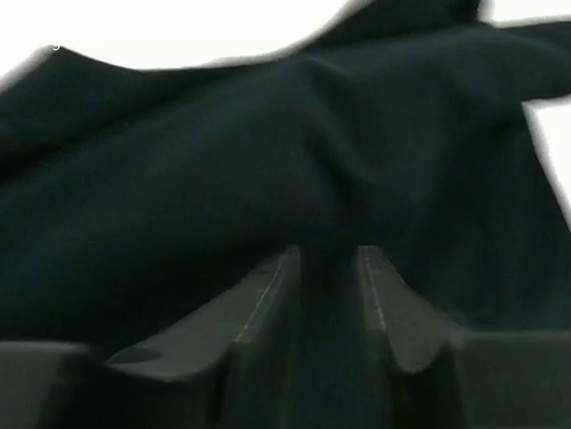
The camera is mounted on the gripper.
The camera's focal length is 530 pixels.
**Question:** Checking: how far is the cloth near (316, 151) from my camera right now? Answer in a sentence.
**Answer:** From the lens, the cloth near (316, 151) is about 6.4 inches away.

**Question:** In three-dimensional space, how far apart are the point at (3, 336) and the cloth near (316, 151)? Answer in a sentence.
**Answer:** A straight line from the point at (3, 336) to the cloth near (316, 151) would be 3.9 inches long.

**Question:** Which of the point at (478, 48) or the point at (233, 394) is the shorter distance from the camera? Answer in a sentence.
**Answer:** From the camera's viewpoint, the closer of the point at (478, 48) and the point at (233, 394) is the point at (233, 394).

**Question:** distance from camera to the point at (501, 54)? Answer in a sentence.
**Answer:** The point at (501, 54) has a depth from the camera of 7.6 inches.

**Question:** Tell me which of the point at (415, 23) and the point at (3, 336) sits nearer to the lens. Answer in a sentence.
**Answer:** The nearer to the camera, of the point at (415, 23) and the point at (3, 336), is the point at (3, 336).

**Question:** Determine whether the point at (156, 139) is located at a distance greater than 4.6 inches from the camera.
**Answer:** yep

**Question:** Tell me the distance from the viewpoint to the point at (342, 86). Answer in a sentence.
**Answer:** The camera sees the point at (342, 86) at a depth of 6.6 inches.

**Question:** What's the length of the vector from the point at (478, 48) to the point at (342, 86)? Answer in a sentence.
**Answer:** Between the point at (478, 48) and the point at (342, 86), the distance is 2.5 inches.

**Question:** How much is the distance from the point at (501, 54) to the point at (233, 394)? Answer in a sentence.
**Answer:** The straight-line distance between the point at (501, 54) and the point at (233, 394) is 6.8 inches.

